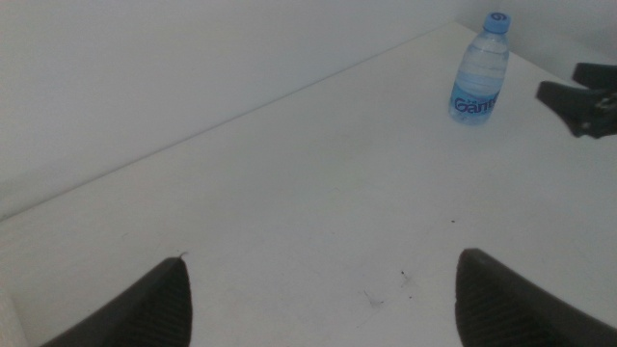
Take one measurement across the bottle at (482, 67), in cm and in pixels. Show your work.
True span ~ 6.1 cm
Edges: (461, 62), (505, 74)
Apparent span = sqrt((505 - 461)**2 + (74 - 62)**2) = 46 px
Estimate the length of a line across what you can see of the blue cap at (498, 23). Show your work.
True span ~ 3.0 cm
Edges: (484, 23), (509, 23)
Apparent span = 509 - 484 = 25 px
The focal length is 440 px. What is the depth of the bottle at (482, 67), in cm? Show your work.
Distance = focal length * true span / apparent span = 440 * 6.1 / 46 = 58.3 cm
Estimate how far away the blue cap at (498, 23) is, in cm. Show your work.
Distance = focal length * true span / apparent span = 440 * 3.0 / 25 = 52.8 cm
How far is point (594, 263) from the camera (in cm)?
50.5
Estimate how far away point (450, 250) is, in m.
0.524
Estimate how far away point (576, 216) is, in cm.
55.0
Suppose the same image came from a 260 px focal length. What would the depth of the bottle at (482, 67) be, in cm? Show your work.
Distance = focal length * true span / apparent span = 260 * 6.1 / 46 = 34.5 cm
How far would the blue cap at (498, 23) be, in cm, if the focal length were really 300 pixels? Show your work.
Distance = focal length * true span / apparent span = 300 * 3.0 / 25 = 36.0 cm
